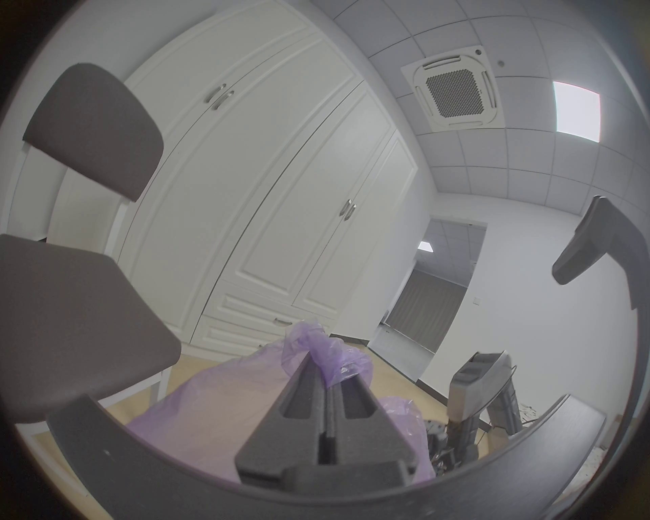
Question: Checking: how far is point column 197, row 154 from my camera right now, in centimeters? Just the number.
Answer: 48.5

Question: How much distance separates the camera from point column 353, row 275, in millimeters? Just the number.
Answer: 1119

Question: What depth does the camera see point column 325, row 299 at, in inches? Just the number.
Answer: 40.7

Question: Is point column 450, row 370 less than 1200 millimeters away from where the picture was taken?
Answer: no

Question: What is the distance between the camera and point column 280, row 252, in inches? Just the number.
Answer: 31.2

